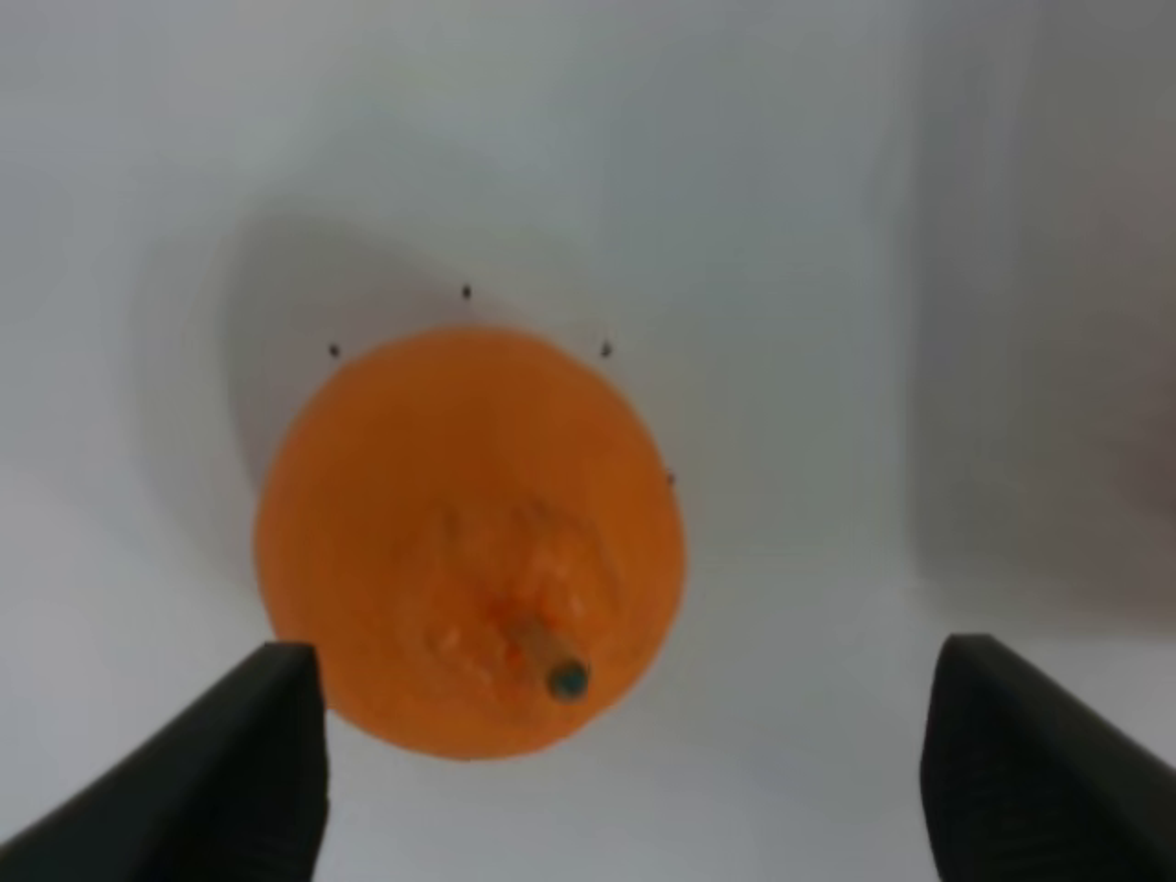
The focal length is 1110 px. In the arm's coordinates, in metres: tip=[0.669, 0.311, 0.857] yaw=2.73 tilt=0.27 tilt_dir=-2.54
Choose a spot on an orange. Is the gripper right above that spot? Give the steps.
Orange: pixel (471, 542)
Going straight down, the gripper lands at: (567, 578)
Offset right in the picture ≈ -0.015 m
Offset up in the picture ≈ 0.007 m
Picture right, in the arm's axes = (cos(yaw), sin(yaw)) = (cos(2.73), sin(2.73)) = (-0.916, 0.400)
Picture up, in the arm's axes = (-sin(yaw), cos(yaw)) = (-0.400, -0.916)
Move = offset right × picture right + offset up × picture up = -0.015 × (-0.916, 0.400) + 0.007 × (-0.400, -0.916) = (0.011, -0.012) m
New position = tip + move = (0.669, 0.311) + (0.011, -0.012) = (0.680, 0.299) m
Distance to move = √(0.011² + (-0.012)²) = 0.016 m
Lined up (within 0.02 m)? 0.016 < 0.02, so yes
